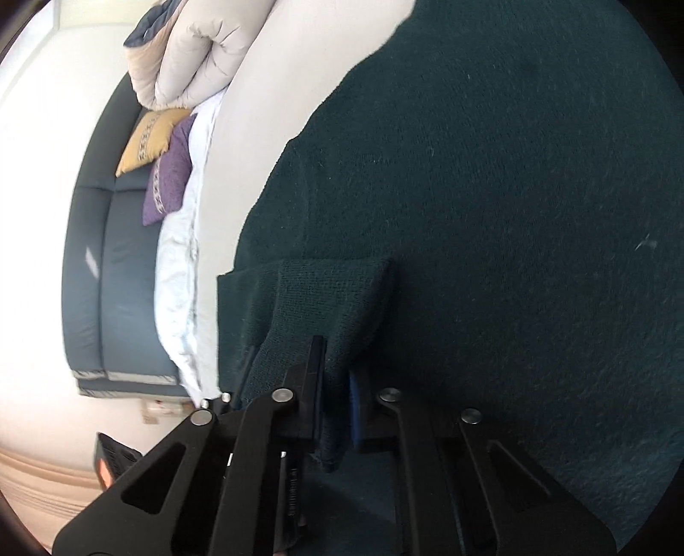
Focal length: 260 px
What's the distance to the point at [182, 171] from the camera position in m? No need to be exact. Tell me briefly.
The point at [182, 171] sits about 1.01 m away.
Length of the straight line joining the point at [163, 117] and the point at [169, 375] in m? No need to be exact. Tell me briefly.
Straight line: 1.57 m.
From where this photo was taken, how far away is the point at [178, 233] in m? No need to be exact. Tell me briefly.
I'd say 0.98 m.
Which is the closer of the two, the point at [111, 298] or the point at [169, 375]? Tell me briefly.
The closer one is the point at [111, 298].
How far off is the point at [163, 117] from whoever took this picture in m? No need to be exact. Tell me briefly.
The camera is 0.98 m from the point at [163, 117].
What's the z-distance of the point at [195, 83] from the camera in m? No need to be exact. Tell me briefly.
Maybe 0.82 m.
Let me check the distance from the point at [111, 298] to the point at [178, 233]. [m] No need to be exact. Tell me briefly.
Around 0.85 m.
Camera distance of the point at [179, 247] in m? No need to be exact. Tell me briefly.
0.95 m or so.
